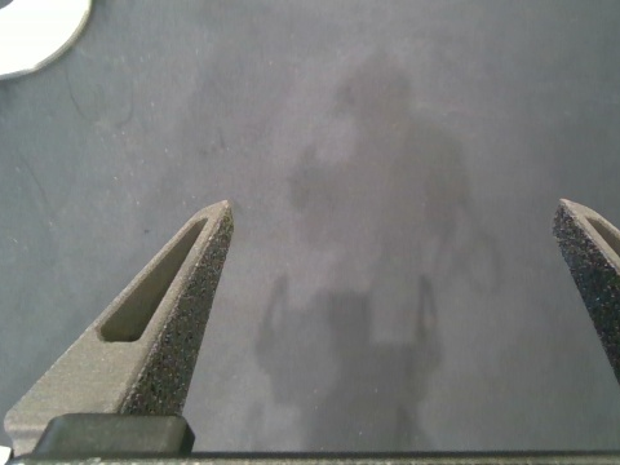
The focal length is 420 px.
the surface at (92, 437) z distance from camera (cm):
6.4
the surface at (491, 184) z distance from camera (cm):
31.4
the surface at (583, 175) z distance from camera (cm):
31.2
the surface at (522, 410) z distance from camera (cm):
29.2
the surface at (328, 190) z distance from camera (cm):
31.7
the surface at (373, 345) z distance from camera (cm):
30.2
